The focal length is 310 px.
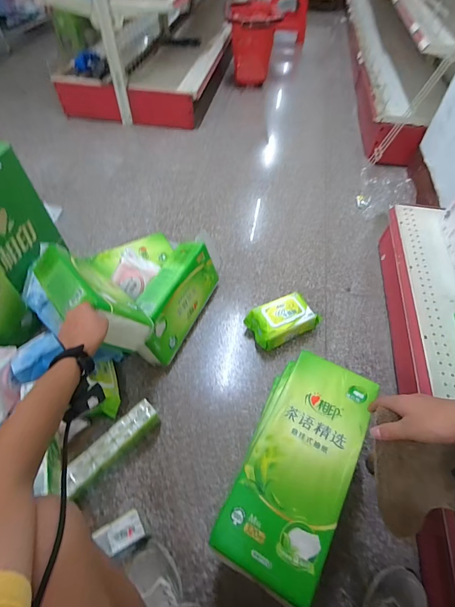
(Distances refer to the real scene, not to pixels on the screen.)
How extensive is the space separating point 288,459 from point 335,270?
77.3cm

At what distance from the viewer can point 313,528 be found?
0.449 metres

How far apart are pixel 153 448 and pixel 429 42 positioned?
65.26 inches

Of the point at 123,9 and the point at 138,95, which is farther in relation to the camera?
the point at 138,95

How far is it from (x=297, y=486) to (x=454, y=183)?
1061 millimetres

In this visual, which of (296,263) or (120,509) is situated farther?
(296,263)

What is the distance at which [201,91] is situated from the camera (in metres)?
1.611

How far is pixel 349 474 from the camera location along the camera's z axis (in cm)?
49.1

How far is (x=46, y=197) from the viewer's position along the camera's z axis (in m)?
1.344

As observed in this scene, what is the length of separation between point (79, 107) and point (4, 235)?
1.185m

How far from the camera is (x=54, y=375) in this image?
15.71 inches

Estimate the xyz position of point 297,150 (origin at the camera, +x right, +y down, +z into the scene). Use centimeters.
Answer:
(35.8, -78.4, 159.0)

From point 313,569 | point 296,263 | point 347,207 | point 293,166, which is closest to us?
point 313,569

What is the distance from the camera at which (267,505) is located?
1.527 feet

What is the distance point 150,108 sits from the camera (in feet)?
5.366

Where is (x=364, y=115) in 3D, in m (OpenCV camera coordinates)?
(0.751, -1.036, 1.705)

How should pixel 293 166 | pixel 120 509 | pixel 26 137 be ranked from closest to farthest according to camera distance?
pixel 120 509
pixel 293 166
pixel 26 137

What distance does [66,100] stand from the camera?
165.0 cm

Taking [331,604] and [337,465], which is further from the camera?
[331,604]

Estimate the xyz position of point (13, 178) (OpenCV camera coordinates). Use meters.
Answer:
(-0.599, -0.350, 0.868)

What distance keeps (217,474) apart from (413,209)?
99.5 cm

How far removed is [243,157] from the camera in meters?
1.555

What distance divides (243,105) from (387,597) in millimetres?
2150
